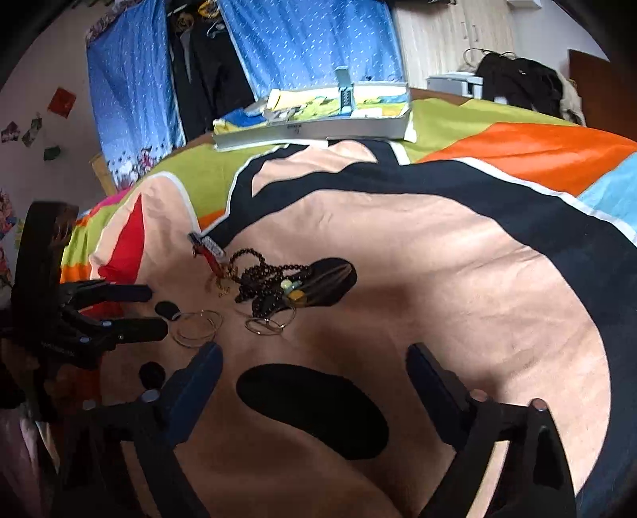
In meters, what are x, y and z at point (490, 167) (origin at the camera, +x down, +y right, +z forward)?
(-0.123, 0.197, 0.200)

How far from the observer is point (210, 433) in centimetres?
12.6

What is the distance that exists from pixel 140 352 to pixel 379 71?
1.144 m

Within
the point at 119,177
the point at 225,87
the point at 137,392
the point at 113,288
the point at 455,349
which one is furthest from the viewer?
the point at 119,177

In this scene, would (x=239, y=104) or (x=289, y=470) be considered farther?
(x=239, y=104)

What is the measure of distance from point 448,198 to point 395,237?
0.074 m

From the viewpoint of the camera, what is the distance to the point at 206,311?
232mm

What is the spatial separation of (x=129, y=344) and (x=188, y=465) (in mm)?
126

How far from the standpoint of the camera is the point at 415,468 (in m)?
0.087

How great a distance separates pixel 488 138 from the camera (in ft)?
0.741

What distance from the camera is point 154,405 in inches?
2.40

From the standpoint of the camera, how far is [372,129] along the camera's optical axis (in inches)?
11.56

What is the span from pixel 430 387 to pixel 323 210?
0.697 feet

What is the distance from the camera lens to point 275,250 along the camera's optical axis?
0.270 m

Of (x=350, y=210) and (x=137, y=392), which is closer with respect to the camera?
(x=137, y=392)

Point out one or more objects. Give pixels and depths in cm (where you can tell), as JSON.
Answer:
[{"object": "black bead necklace", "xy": [266, 285]}, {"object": "silver jewelry tray", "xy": [314, 124], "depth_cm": 31.1}]

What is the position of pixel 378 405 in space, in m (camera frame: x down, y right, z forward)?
(0.072, 0.036, 0.121)

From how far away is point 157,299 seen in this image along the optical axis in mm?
231
